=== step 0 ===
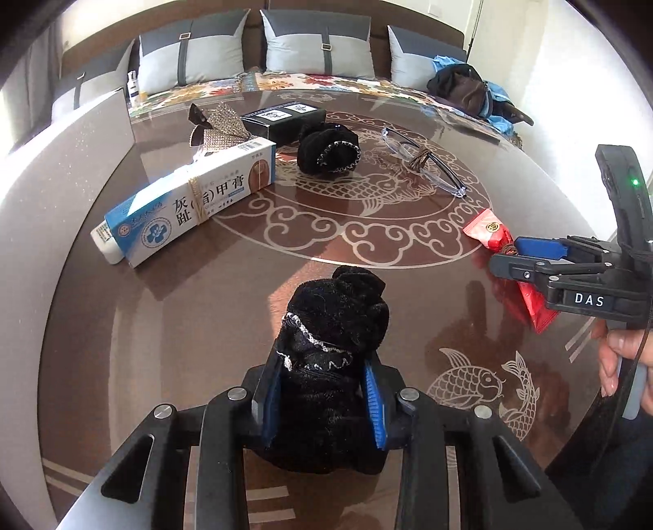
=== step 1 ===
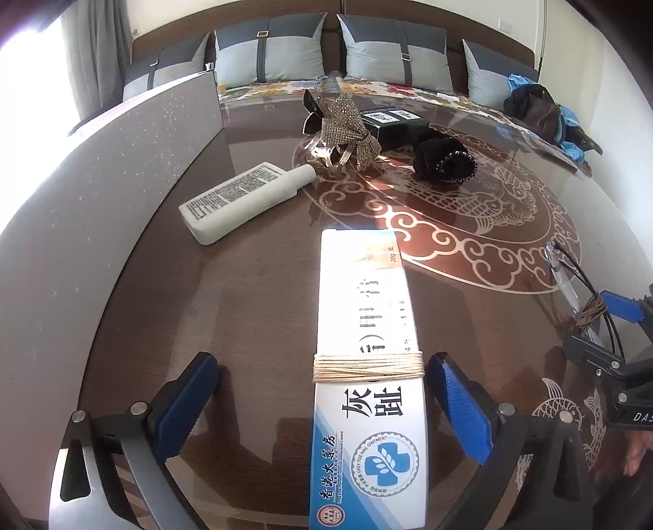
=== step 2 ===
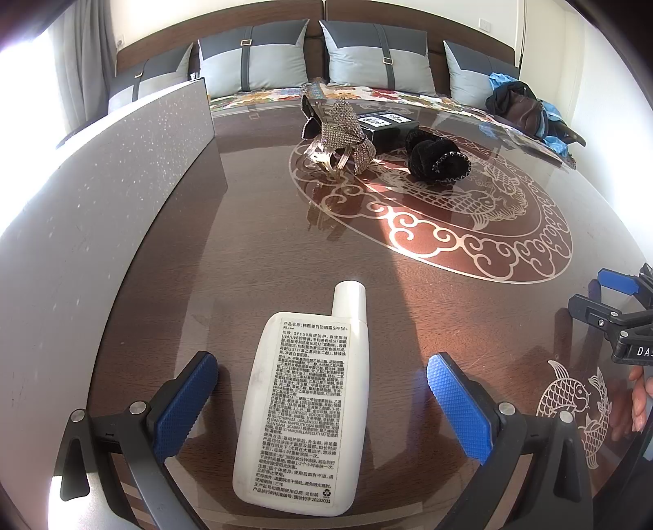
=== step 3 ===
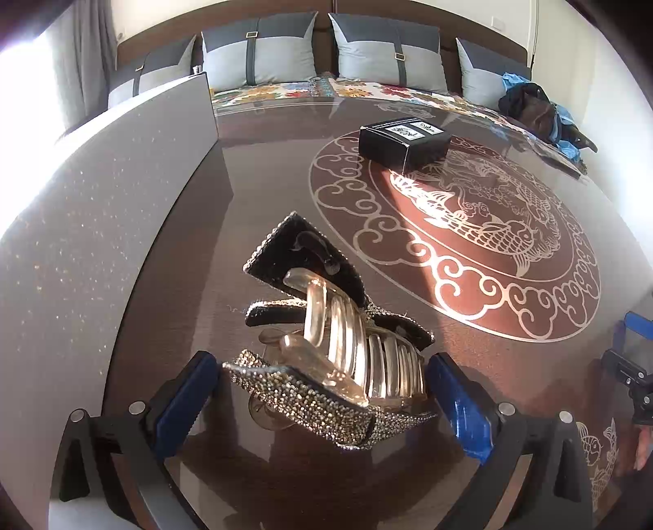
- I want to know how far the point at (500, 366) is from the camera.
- roughly 110 mm
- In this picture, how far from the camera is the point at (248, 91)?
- roughly 755 mm
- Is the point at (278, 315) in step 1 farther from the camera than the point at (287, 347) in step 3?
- yep
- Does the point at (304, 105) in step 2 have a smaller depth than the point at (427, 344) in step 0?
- nope
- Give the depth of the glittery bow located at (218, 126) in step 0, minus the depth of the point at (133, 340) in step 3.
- 41 mm
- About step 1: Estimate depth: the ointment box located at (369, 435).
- roughly 74 mm
